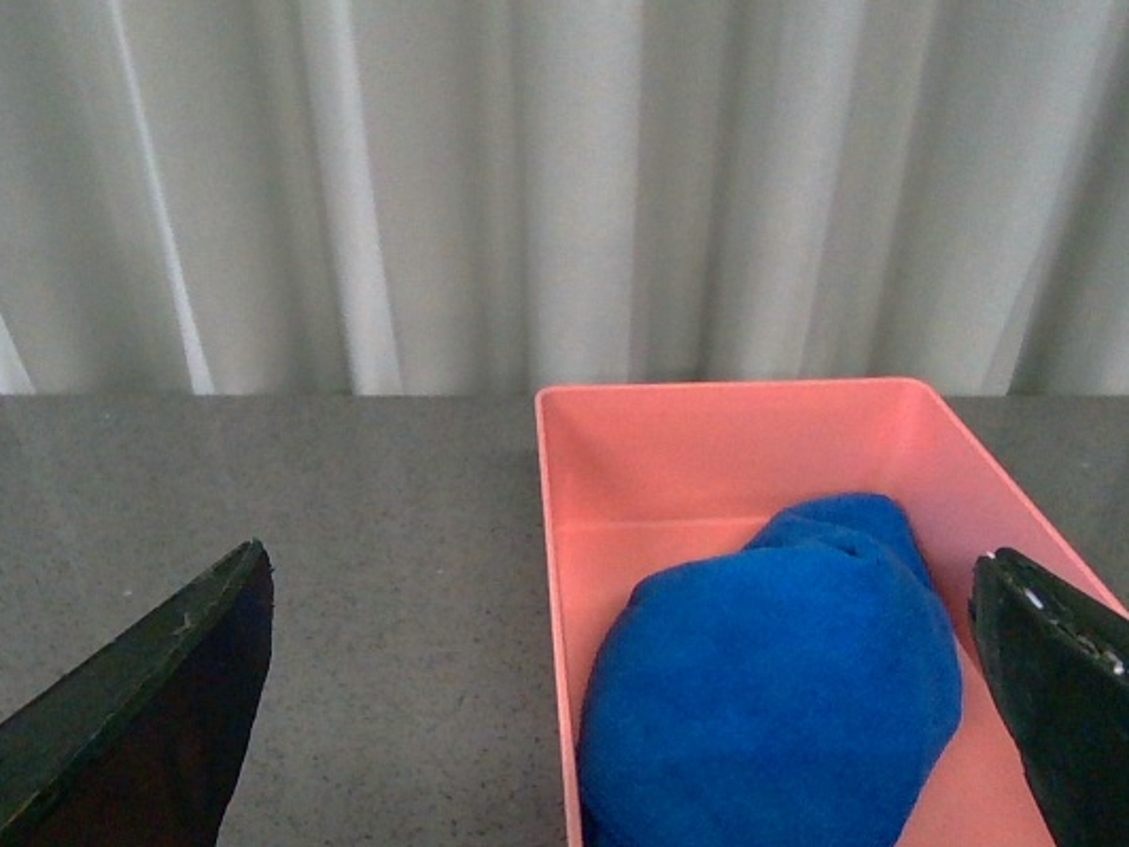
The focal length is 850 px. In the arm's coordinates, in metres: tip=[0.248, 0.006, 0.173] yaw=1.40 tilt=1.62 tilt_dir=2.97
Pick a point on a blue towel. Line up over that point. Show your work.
Blue towel: pixel (771, 690)
Where the gripper would land: below the picture
Error right in the picture: about 0.082 m
Error up in the picture: about 0.174 m
Picture right, in the arm's axes = (cos(yaw), sin(yaw)) = (cos(1.40), sin(1.40)) = (0.170, 0.985)
Picture up, in the arm's axes = (-sin(yaw), cos(yaw)) = (-0.985, 0.170)
Move = error right * picture right + error up * picture up = 0.082 * (0.170, 0.985) + 0.174 * (-0.985, 0.170) = (-0.157, 0.110) m
Target = tip + move = (0.248, 0.006) + (-0.157, 0.110) = (0.091, 0.116) m
Distance to move = sqrt((-0.157)^2 + 0.110^2) = 0.192 m
Lined up to begin with (within 0.02 m)? 0.192 >= 0.02, so no
